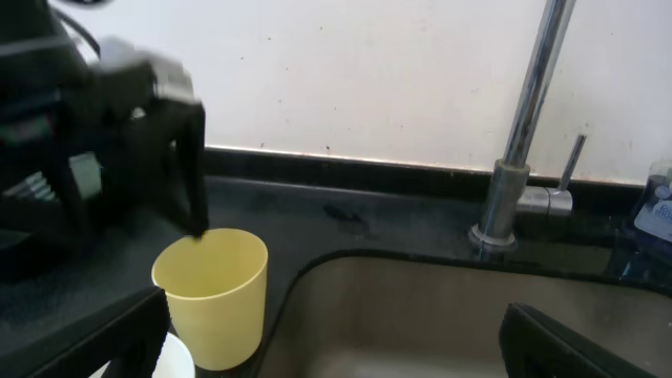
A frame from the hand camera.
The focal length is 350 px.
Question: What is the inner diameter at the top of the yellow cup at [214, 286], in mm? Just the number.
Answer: 65

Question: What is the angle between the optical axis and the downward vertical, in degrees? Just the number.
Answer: 62

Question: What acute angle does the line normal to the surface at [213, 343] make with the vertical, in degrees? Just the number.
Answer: 87

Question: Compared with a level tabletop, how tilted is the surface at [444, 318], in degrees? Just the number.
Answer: 83

